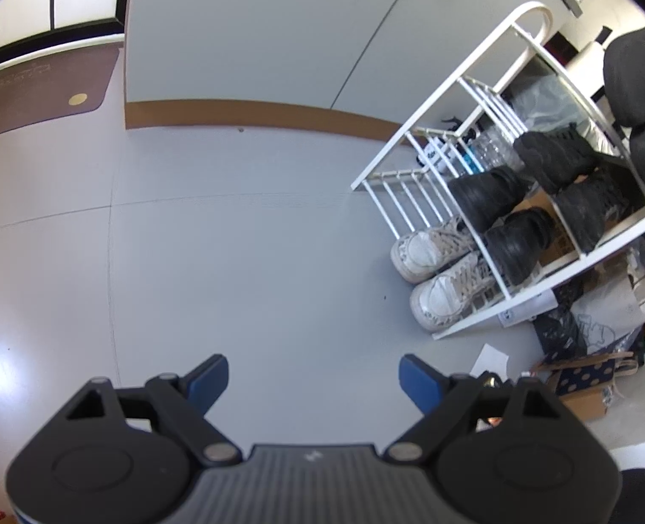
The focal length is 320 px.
Estimate the camera's range to the spot at pixel [139, 370]. Answer: Roughly 40.5 centimeters
Estimate the camera's range to the spot at pixel [356, 104]. Answer: Roughly 73.8 centimeters
Estimate the camera's range to the spot at pixel [433, 363]. Answer: Roughly 63.0 centimeters
Estimate the camera's range to the spot at pixel [481, 177]. Answer: Roughly 51.2 centimeters
Estimate the camera's range to the spot at pixel [342, 49]. Answer: Roughly 56.5 centimeters
Estimate the camera's range to the spot at pixel [308, 147]. Answer: Roughly 77.1 centimeters
